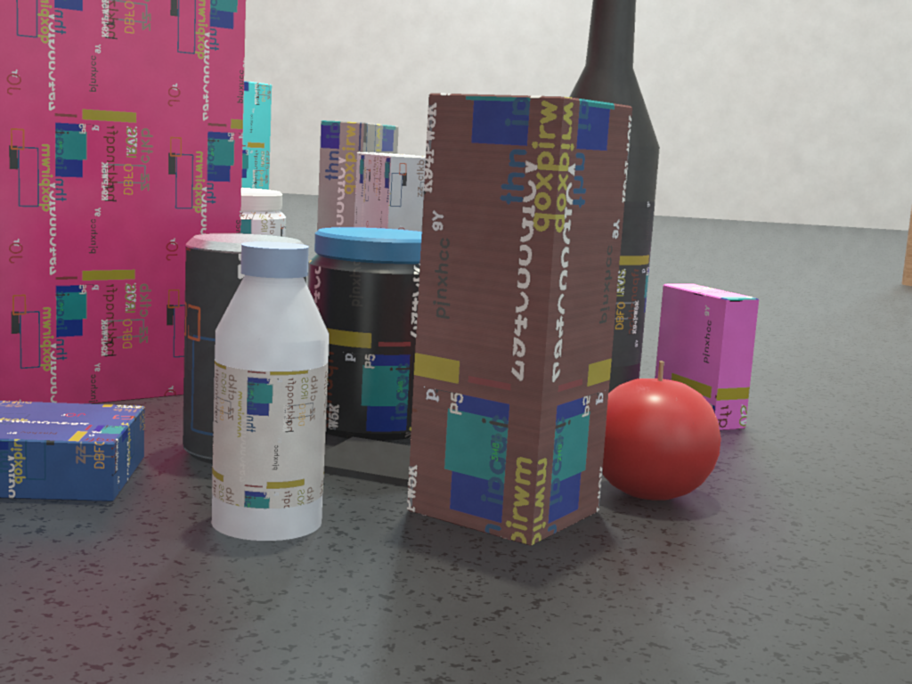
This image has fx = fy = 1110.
Need depth of the box near [516, 310] from the camera. Give it in mm. No need to be exact. -> It's 501 mm away.
Need depth of the bottle near [270, 400] from the camera. Give it in mm. No need to be exact. -> It's 487 mm away.
Need depth of the tile near [370, 460] from the camera. Give it in mm. No need to be exact. -> It's 617 mm away.
Need depth of the spot at [517, 221] from the camera. Give it in mm. No need to be exact. -> It's 495 mm away.
Need depth of the spot at [241, 479] from the camera. Give it in mm. No need to be exact. -> It's 494 mm away.
Need depth of the spot at [327, 305] from the camera. Give it in mm. No need to be exact. -> It's 665 mm away.
Can you estimate how far the bottle near [270, 400] is from the box near [516, 310] in mm? No need to be exact. -> Estimated: 116 mm.
